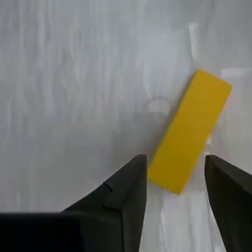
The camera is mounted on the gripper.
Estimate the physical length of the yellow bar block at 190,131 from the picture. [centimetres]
7.6 centimeters
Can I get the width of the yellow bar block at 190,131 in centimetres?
2.5 centimeters
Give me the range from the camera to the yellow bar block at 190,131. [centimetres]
13.7 centimeters
